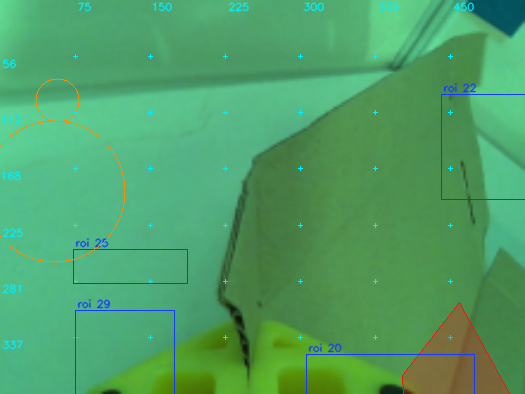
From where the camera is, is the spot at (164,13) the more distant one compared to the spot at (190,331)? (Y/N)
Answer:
Y
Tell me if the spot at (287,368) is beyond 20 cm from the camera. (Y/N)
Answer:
N
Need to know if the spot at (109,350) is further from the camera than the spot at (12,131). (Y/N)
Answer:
N
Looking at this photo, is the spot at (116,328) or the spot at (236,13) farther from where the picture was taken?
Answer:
spot at (236,13)
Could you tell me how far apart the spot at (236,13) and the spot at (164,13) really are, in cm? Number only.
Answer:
9.3
